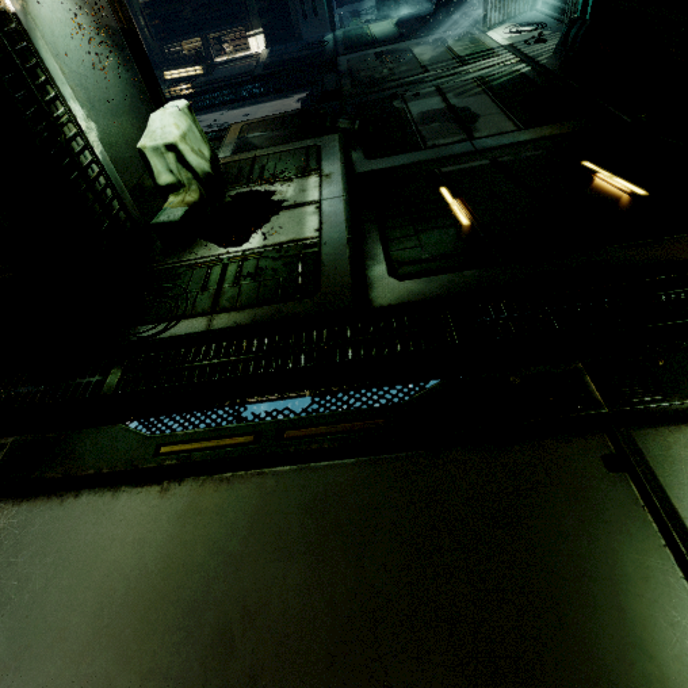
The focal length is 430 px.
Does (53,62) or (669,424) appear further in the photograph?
(53,62)

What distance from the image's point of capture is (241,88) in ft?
37.0

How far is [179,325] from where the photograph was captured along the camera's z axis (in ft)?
11.2

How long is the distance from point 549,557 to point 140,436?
2281 millimetres

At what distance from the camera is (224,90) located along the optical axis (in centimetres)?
1131

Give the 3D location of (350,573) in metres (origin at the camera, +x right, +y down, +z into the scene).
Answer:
(0.02, 1.02, 2.04)

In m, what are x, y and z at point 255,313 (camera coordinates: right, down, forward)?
(-0.70, -0.25, 3.37)

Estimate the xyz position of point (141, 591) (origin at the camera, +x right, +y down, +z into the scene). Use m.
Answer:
(-0.97, 1.17, 2.13)

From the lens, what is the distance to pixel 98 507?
8.10 feet

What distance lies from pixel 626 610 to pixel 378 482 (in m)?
1.08

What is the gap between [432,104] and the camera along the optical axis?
7.37m

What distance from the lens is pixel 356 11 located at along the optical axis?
15755 millimetres

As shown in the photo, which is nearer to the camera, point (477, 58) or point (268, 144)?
point (268, 144)

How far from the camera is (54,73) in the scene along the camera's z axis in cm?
334

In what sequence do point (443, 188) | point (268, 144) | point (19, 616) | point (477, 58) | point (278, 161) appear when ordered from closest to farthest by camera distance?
1. point (19, 616)
2. point (443, 188)
3. point (278, 161)
4. point (268, 144)
5. point (477, 58)

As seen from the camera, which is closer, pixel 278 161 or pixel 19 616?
pixel 19 616

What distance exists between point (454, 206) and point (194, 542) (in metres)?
3.79

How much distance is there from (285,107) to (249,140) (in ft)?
13.5

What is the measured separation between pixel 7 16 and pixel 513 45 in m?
9.40

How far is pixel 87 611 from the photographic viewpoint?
83.2 inches

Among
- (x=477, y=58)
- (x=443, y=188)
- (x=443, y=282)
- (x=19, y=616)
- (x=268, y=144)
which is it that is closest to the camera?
(x=19, y=616)

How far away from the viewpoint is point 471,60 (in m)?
8.70

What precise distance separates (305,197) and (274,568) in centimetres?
356
